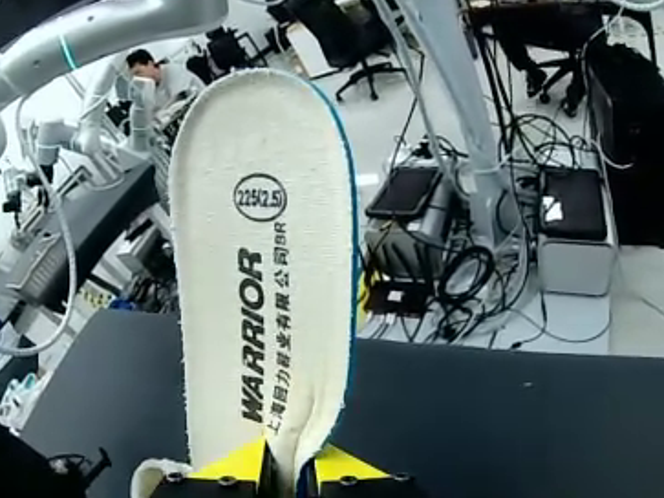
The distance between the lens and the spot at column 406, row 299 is 124.2 centimetres.
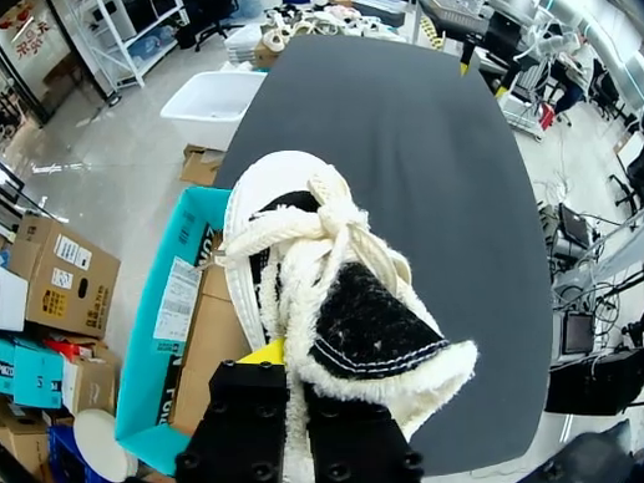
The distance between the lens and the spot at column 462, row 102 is 57.8 centimetres.
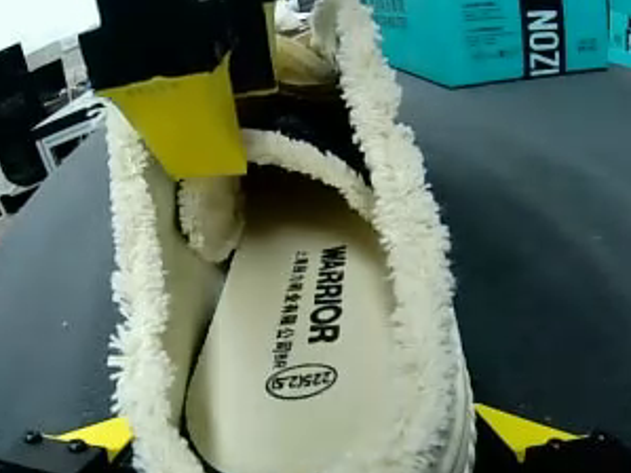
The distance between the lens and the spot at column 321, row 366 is 10.1 centimetres.
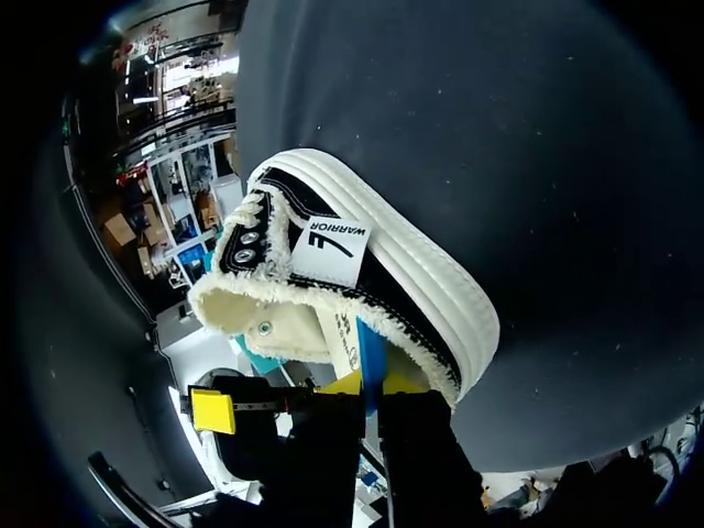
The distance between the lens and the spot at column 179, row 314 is 294.9 centimetres.
